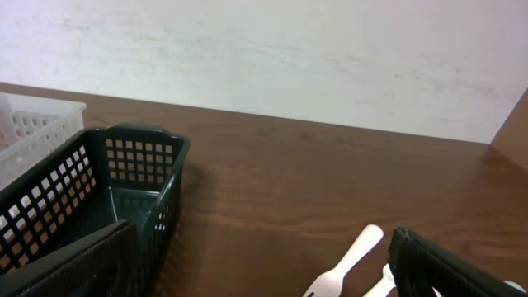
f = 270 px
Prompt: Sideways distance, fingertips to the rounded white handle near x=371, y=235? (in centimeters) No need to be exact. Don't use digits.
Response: Right by fourteen centimetres

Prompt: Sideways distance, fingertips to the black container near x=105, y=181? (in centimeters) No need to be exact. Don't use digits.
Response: Left by twenty centimetres

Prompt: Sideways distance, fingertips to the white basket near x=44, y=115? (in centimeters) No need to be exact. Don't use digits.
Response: Left by twenty-nine centimetres

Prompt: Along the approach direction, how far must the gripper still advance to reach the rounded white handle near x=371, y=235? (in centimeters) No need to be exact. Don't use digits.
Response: Nineteen centimetres

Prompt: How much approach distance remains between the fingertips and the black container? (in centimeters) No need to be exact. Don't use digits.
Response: Twenty-two centimetres

